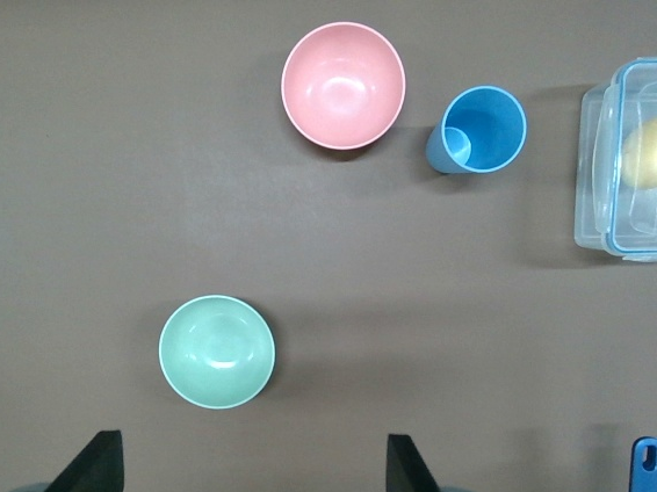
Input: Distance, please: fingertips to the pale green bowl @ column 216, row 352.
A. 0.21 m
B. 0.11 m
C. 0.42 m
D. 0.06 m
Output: C
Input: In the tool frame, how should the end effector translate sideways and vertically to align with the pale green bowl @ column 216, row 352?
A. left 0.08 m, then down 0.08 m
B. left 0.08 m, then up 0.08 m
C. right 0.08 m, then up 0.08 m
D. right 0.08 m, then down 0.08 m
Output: A
